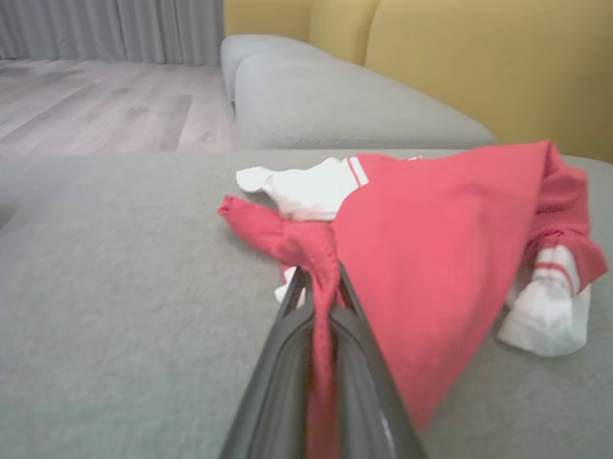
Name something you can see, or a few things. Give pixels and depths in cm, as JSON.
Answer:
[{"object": "garment", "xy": [439, 254], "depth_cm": 14.3}]

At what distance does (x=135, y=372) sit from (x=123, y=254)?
0.09 meters

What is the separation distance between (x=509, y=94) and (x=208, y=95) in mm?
1918

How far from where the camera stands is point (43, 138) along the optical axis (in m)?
1.35

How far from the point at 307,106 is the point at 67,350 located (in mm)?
616

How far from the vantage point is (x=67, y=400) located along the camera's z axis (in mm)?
130

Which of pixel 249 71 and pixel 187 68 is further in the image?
pixel 187 68

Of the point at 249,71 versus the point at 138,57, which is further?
the point at 138,57

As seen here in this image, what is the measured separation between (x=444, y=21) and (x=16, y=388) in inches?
47.90

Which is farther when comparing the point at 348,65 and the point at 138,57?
the point at 138,57

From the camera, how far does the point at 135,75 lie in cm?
254.3

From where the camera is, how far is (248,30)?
2452mm

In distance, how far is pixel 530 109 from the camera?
0.68 meters

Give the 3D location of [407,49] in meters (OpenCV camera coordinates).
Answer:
(0.374, -0.669, 1.163)

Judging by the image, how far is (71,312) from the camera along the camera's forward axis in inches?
6.48

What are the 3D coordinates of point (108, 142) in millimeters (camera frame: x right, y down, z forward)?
(-831, -367, 1351)

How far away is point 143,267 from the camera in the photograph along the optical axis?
0.636ft

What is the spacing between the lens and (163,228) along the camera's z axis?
22.8cm
